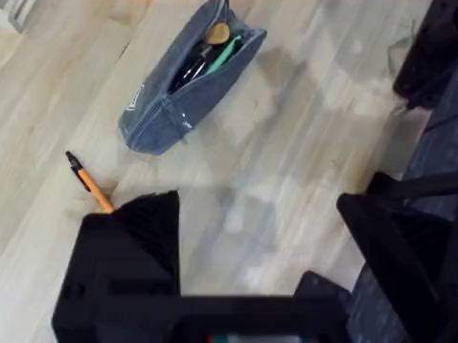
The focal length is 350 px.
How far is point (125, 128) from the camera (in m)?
0.457
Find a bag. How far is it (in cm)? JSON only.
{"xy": [162, 113], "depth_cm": 41.7}
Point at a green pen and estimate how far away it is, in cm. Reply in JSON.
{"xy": [226, 50], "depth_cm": 48.6}
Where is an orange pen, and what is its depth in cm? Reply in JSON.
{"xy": [78, 169], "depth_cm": 48.0}
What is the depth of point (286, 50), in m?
0.525
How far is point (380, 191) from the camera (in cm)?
48.8
